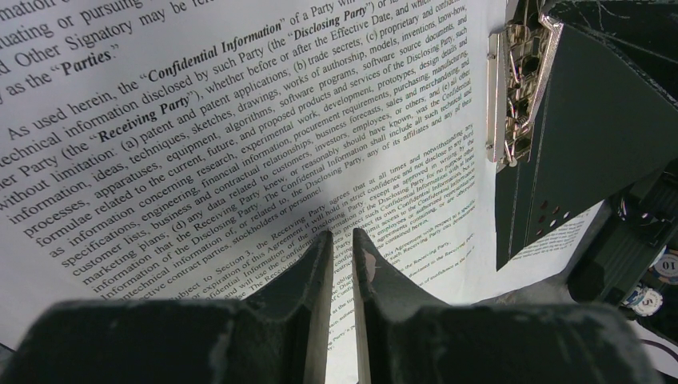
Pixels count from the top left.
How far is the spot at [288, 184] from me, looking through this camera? 12.8 centimeters
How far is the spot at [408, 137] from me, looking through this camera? 15.0 centimeters
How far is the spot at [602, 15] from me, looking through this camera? 12.7 centimeters
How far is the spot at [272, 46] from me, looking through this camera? 10.3 centimeters
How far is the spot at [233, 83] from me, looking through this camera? 10.2 centimeters
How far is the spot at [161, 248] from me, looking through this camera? 11.2 centimeters
